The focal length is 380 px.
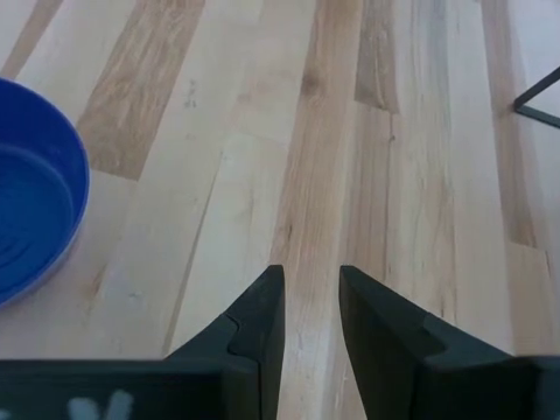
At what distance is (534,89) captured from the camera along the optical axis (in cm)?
32.3

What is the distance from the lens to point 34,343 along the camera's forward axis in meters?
0.177

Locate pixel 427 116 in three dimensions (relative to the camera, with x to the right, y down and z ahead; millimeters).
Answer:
(120, -76, 309)

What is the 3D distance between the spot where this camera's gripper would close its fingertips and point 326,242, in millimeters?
133

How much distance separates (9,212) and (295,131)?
0.585ft

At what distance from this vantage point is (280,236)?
0.765ft

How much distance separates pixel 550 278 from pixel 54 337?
325mm

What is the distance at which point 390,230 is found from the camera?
0.842ft

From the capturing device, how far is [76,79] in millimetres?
236

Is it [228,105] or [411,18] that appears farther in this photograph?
[411,18]

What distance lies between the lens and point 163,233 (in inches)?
8.43

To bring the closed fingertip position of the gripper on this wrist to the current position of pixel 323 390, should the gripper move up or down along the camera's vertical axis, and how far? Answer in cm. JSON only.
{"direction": "down", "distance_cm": 7.9}

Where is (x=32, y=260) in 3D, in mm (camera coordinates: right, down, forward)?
(-126, 26, 189)

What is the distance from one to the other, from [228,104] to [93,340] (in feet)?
0.545

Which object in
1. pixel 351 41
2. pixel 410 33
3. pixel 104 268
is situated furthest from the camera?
pixel 410 33

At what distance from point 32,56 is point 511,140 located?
0.368m

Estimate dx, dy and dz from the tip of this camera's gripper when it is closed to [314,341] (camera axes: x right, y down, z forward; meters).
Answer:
(0.010, 0.055, 0.105)

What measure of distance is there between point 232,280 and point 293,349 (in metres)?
0.051

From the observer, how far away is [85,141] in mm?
222

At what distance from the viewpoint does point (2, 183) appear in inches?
7.84

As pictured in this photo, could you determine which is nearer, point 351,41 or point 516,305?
point 516,305

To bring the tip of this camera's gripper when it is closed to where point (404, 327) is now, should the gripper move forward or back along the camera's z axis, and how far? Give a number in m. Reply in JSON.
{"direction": "back", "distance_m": 0.040}

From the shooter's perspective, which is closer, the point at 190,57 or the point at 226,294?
the point at 226,294

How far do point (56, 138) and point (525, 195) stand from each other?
1.092 ft

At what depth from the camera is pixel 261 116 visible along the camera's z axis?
0.866 ft

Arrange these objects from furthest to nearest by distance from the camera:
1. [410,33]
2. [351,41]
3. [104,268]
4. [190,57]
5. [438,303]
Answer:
[410,33], [351,41], [190,57], [438,303], [104,268]

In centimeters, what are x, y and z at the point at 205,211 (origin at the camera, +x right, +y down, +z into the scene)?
(-4.4, 0.1, 22.6)
